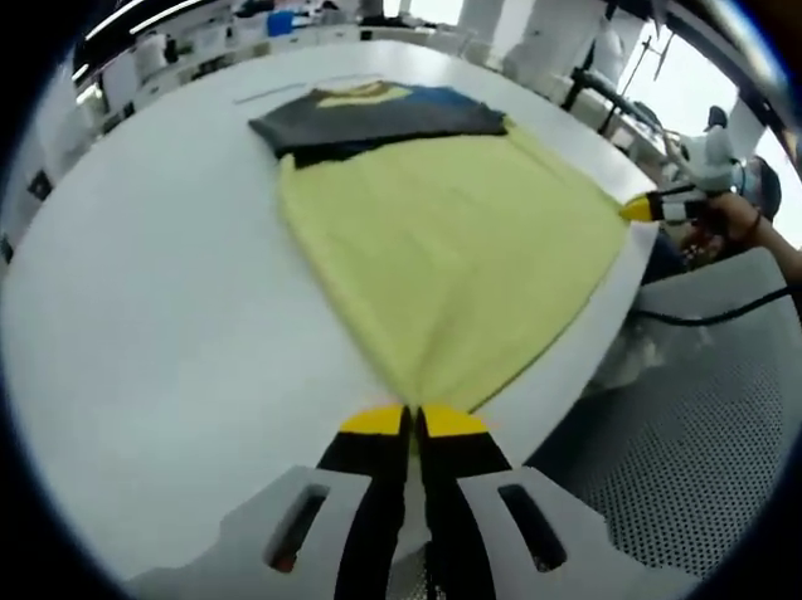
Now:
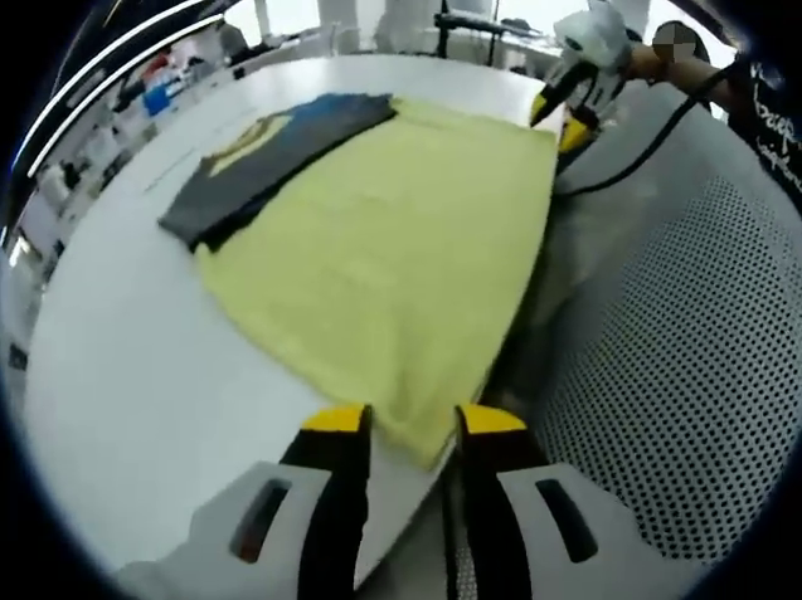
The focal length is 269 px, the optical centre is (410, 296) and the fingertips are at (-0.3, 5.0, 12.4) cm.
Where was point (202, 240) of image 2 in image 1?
[291, 153]
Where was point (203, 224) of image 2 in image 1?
[297, 140]
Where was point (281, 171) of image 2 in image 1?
[388, 132]
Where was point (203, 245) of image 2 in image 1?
[290, 158]
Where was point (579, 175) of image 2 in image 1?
[661, 298]
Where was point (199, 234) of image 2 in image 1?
[291, 146]
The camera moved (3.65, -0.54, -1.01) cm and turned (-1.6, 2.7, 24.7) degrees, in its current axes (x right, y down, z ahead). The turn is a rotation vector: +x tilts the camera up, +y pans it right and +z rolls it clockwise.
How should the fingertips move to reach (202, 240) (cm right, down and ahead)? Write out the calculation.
Same point in image 1: (291, 153)
Lens distortion: too large to triangulate
Depth ≈ 18.5 cm
Right of the camera ≈ -18.9 cm
Down from the camera ≈ -5.1 cm
From the fingertips = (right, down, depth) − fingertips = (-18.9, -5.1, 18.5) − (-0.3, 5.0, 12.4) = (-18.6, -10.1, 6.1) cm
Would the fingertips close on that exact spot? no
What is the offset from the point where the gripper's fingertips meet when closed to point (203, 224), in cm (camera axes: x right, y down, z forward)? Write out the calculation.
Same point in image 1: (297, 140)
Lens distortion: too large to triangulate
Depth ≈ 19.1 cm
Right of the camera ≈ -19.6 cm
Down from the camera ≈ -6.8 cm
From the fingertips = (right, down, depth) − fingertips = (-19.6, -6.8, 19.1) − (-0.3, 5.0, 12.4) = (-19.3, -11.8, 6.7) cm
Would the fingertips close on that exact spot? no
